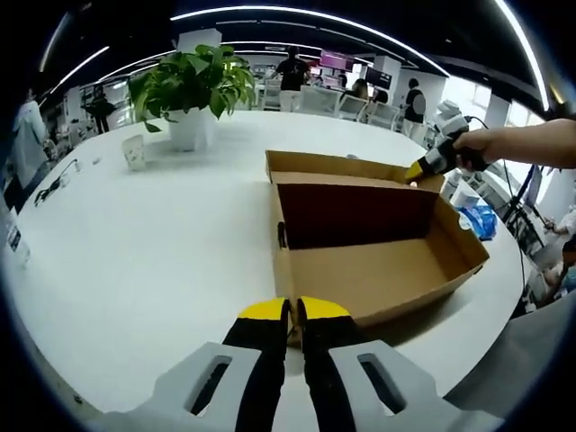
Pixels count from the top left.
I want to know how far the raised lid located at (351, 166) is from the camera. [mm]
Approx. 360 mm
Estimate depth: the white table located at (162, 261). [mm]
Approx. 208 mm
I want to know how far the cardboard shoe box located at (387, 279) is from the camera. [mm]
Approx. 217 mm
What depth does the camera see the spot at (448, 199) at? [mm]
Approx. 360 mm
